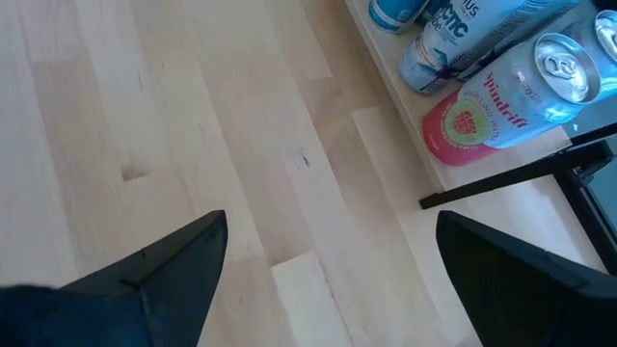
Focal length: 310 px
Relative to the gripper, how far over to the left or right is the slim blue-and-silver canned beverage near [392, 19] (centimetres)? Right: 7.8 cm.
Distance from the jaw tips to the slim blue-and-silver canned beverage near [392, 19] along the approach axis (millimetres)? About 269 mm.
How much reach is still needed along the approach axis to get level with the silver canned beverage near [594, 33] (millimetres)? About 155 mm.
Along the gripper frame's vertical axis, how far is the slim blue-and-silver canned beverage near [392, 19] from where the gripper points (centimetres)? Up: 9.4 cm.
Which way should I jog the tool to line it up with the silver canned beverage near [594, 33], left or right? Right.
